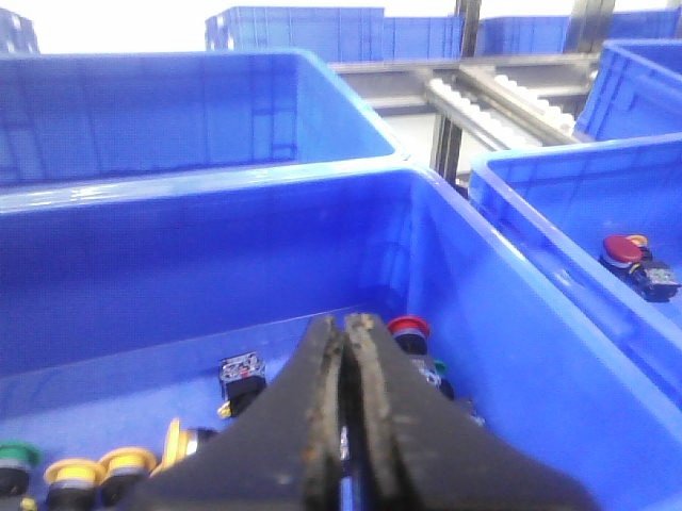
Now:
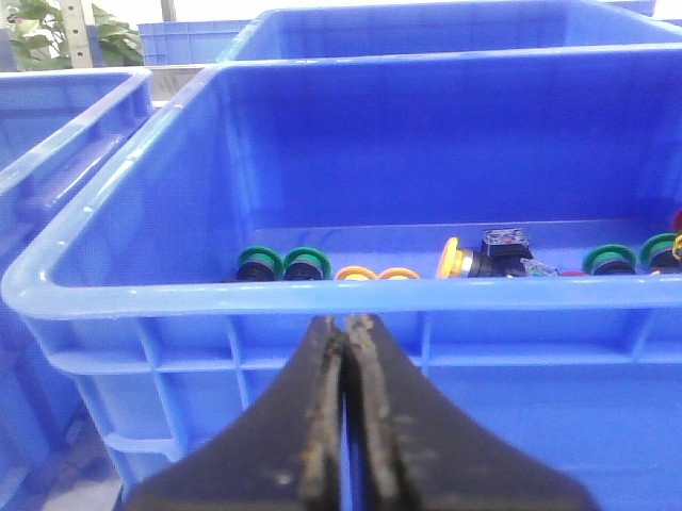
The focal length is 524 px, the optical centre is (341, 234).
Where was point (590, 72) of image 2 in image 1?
[306, 197]
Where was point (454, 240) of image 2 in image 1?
[176, 423]
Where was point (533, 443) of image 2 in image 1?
out of view
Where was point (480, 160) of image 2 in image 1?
[210, 280]
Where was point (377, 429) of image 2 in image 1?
on the gripper
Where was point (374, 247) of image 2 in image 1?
[100, 392]
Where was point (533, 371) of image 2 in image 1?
out of view
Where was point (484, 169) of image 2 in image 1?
[216, 288]
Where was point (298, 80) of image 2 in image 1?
out of view
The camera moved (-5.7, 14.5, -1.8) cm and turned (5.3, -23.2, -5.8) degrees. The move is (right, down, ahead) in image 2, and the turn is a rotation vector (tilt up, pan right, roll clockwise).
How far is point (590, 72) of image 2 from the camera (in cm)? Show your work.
Match in image 1: (306, 197)
Lens distortion: small
With the camera's turn undone = (306, 197) rotated by (-5.3, 23.2, 5.8) degrees = (527, 253)
Disparity in y = 253 − 72 = 181 px
Pixels from centre = 253 − 234 = 19 px
Depth = (focal length × move down − pixels from centre × move ahead) ÷ disparity = (524 × 14.5 − 19 × (-1.8)) ÷ 181 = (7598 − (-34.2)) ÷ 181 = 7632.2 ÷ 181 = 42.2 cm
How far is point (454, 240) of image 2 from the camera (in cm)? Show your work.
Match in image 1: (176, 423)
Lens distortion: small
With the camera's turn undone = (176, 423) rotated by (-5.3, 23.2, 5.8) degrees = (371, 462)
Disparity in y = 462 − 240 = 222 px
Pixels from centre = 462 − 234 = 228 px
Depth = (focal length × move down − pixels from centre × move ahead) ÷ disparity = (524 × 14.5 − 228 × (-1.8)) ÷ 222 = (7598 − (-410.4)) ÷ 222 = 8008.4 ÷ 222 = 36.1 cm
